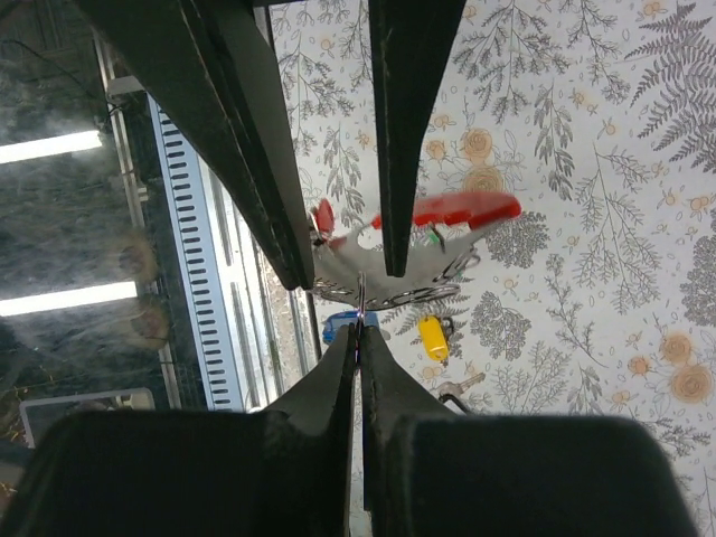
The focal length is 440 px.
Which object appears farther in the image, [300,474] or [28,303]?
[28,303]

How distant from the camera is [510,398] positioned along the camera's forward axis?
45.1 cm

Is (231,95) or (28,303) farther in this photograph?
(28,303)

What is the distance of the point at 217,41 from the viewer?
2.91 inches

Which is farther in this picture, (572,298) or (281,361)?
(281,361)

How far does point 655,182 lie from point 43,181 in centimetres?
61.2

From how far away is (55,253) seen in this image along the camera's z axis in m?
0.466

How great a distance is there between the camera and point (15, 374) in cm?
49.4

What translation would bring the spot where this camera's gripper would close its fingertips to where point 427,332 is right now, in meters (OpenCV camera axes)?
(0.066, 0.041, 0.288)

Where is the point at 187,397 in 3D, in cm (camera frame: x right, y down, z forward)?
(-19.2, 13.7, 48.0)

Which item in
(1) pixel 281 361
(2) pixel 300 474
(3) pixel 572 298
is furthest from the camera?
(1) pixel 281 361

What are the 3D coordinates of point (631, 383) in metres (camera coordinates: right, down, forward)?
(0.273, 0.111, 0.438)

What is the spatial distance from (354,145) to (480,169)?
0.124 m

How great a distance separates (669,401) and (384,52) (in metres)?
0.504

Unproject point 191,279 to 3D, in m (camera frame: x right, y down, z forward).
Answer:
(-0.178, 0.006, 0.458)

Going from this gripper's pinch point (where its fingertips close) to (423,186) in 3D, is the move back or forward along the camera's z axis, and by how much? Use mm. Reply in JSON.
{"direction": "forward", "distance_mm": 276}

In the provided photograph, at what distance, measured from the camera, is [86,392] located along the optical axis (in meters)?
0.490

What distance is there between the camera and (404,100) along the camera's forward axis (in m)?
0.082

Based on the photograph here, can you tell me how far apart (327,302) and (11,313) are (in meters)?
0.356

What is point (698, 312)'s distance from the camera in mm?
423

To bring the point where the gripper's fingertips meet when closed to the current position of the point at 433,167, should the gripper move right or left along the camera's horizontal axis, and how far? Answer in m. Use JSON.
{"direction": "right", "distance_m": 0.069}

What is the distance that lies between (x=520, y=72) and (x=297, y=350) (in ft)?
1.143

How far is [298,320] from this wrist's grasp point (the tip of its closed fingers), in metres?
0.315

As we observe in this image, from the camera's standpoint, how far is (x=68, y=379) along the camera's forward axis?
48.9 centimetres

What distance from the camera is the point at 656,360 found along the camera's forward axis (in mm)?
433

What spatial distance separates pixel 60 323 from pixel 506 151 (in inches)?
19.84

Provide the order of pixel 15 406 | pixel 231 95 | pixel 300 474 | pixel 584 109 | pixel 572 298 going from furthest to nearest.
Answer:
pixel 15 406 > pixel 572 298 > pixel 584 109 > pixel 231 95 > pixel 300 474
